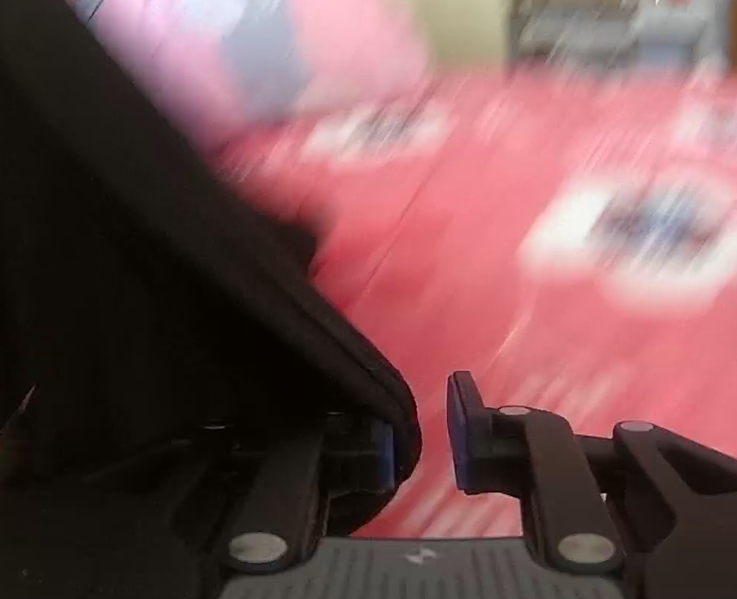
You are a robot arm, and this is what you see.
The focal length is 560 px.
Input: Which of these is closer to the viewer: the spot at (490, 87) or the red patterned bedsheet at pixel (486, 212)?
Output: red patterned bedsheet at pixel (486, 212)
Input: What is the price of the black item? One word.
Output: Unknown
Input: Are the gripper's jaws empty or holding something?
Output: Holding something black
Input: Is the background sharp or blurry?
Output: Blurry, with motion streaks
